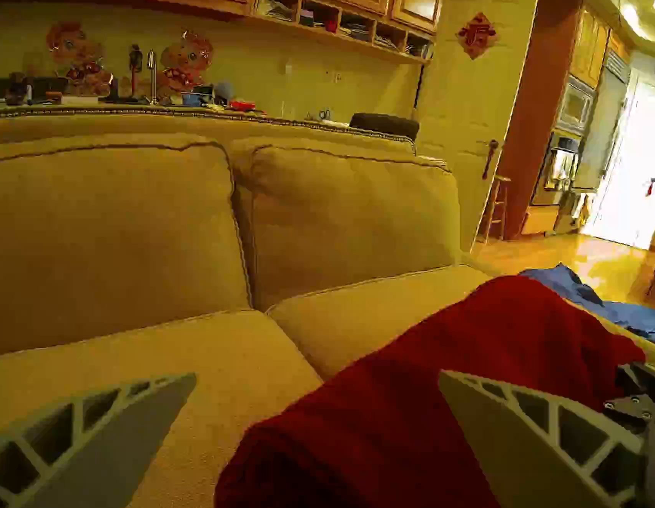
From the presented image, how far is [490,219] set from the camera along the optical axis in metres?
3.292

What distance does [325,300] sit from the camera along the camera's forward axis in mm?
635

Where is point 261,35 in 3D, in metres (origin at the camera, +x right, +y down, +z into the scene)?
(-0.373, -1.274, 2.103)

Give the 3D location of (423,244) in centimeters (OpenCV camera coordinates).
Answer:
(22.7, -2.2, 87.1)

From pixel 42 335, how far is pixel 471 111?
9.761 feet

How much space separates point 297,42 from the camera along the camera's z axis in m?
2.242

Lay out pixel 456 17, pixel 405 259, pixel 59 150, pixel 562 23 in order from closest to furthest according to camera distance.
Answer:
pixel 59 150 < pixel 405 259 < pixel 456 17 < pixel 562 23

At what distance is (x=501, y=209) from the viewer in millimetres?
3438

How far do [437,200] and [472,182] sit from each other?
6.935 feet

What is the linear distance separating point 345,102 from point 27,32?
6.295ft

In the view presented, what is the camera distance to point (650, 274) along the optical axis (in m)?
3.511

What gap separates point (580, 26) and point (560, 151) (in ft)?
3.706

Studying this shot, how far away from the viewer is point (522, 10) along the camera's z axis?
7.736 feet

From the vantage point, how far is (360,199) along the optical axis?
0.772m

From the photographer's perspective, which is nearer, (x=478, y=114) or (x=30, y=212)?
(x=30, y=212)

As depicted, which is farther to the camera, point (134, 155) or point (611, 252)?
point (611, 252)

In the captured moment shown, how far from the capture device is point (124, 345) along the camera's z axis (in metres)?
0.440
